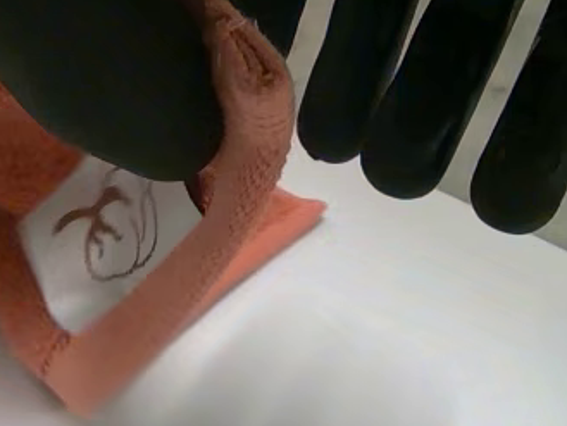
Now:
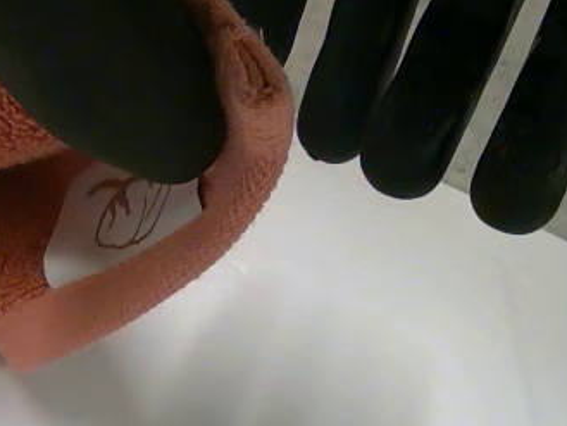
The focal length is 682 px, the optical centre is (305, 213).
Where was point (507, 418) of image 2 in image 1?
out of view
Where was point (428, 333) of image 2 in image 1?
[519, 392]
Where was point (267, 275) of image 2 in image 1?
[357, 329]
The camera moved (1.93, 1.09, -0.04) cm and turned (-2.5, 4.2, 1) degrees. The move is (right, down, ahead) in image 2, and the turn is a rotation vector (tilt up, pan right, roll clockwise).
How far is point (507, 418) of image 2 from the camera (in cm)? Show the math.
Match in image 1: out of view, so can't triangulate
Depth by eye ≈ 29.3 cm
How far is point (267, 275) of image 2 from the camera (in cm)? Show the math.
Match in image 1: (357, 329)
Lens distortion: small
Corrected for the turn = (357, 329) rotated by (2.5, -4.2, -1) degrees = (308, 298)
Parallax in x = 308 − 267 = 41 px
Pixels from centre = 308 − 305 = 3 px
Depth = (focal length × move right − pixels from centre × move ahead) ÷ parallax = (682 × 1.93 − 3 × (-0.04)) ÷ 41 = (1316.26 − (-0.12)) ÷ 41 = 1316.38 ÷ 41 = 32.1 cm
